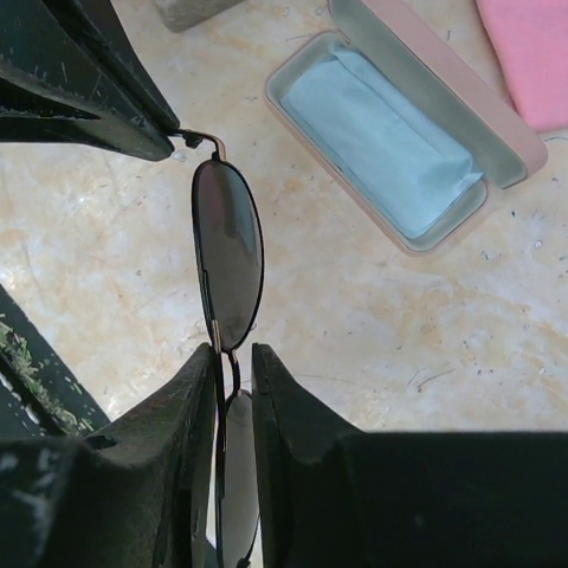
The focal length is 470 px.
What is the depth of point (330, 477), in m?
0.040
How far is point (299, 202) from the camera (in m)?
0.326
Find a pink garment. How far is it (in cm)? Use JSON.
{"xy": [561, 47], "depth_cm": 29.1}
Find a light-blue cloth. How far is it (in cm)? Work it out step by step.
Location: (398, 159)
Edge pixels: (306, 71), (449, 205)
Size in the image = sqrt((449 - 306)^2 + (205 - 71)^2) = 196 px
Real size: about 13.4 cm
Depth = focal length * real size / size in the image = 470 * 13.4 / 196 = 32.1 cm
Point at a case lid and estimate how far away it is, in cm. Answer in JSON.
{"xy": [421, 65], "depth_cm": 24.6}
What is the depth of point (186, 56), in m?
0.340
